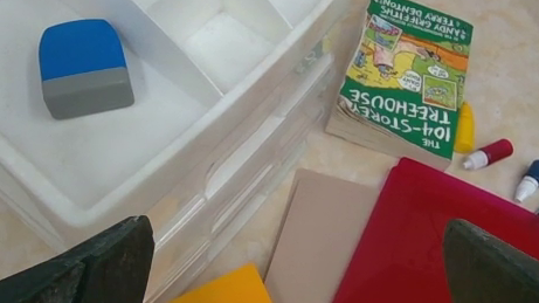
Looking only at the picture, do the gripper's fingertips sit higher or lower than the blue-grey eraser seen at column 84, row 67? The gripper's fingertips are lower in the picture.
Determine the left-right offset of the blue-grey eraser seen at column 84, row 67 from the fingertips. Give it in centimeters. Something like 11.0 cm left.
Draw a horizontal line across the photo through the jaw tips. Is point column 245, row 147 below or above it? In the photo, point column 245, row 147 is above the jaw tips.
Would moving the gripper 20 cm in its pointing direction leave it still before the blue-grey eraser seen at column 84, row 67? No.
